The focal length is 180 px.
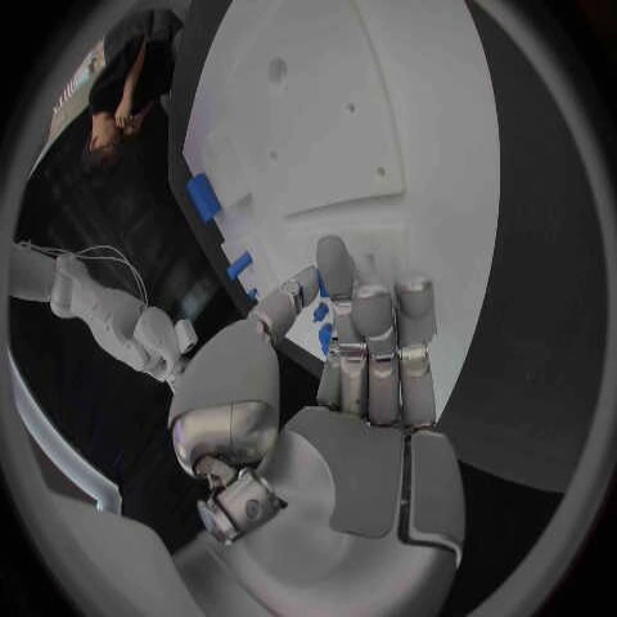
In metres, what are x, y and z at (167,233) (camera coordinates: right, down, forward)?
(-0.556, -0.233, 0.516)

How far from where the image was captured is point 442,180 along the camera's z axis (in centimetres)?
6.2

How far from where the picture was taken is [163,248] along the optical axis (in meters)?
0.530

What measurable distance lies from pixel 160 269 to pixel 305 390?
77.2 centimetres

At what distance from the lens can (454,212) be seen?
6.6 cm

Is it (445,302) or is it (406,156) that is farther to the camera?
(445,302)

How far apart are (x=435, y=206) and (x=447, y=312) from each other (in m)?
0.060

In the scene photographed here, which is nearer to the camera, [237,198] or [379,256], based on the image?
[379,256]

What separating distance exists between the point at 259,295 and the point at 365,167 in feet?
0.869

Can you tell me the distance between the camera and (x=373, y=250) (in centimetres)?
10.6

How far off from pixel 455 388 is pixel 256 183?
258mm

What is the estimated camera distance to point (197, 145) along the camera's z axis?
178 millimetres

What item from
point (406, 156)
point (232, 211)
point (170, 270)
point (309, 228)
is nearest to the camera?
point (406, 156)

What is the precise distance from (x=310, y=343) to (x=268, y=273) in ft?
0.457

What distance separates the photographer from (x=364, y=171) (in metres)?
0.080

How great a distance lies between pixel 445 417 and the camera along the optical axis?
16.8cm

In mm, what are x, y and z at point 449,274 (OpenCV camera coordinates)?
(83, -16, 85)

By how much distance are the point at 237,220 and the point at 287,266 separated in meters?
0.099

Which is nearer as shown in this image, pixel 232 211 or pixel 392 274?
pixel 392 274

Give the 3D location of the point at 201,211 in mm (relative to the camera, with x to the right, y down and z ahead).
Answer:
(-164, -116, 215)

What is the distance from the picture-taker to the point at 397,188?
0.074 metres

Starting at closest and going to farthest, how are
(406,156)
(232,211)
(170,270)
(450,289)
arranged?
(406,156), (450,289), (232,211), (170,270)

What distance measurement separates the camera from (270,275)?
231 mm
